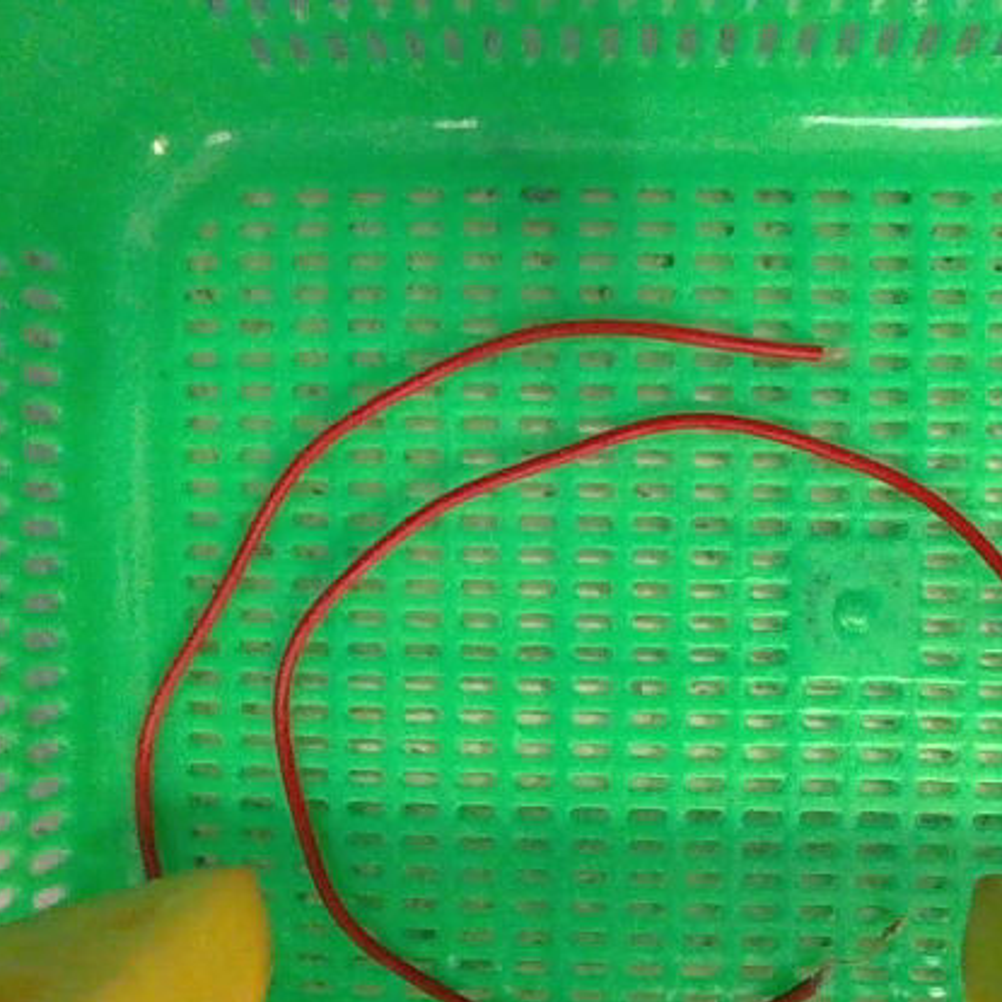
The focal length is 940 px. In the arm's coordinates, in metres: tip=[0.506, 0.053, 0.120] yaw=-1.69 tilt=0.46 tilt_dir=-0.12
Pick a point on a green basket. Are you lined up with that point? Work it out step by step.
Green basket: pixel (686, 725)
Spot straight below the gripper: (615, 740)
Error right in the picture ≈ 0.015 m
Error up in the picture ≈ 0.003 m
Picture right, in the arm's axes = (cos(yaw), sin(yaw)) = (cos(-1.69), sin(-1.69)) = (-0.119, -0.993)
Picture up, in the arm's axes = (-sin(yaw), cos(yaw)) = (0.993, -0.119)
Move = error right × picture right + error up × picture up = 0.015 × (-0.119, -0.993) + 0.003 × (0.993, -0.119) = (0.001, -0.015) m
New position = tip + move = (0.506, 0.053) + (0.001, -0.015) = (0.507, 0.038) m
Distance to move = √(0.001² + (-0.015)²) = 0.015 m
Lined up (within 0.02 m)? 0.015 < 0.02, so yes
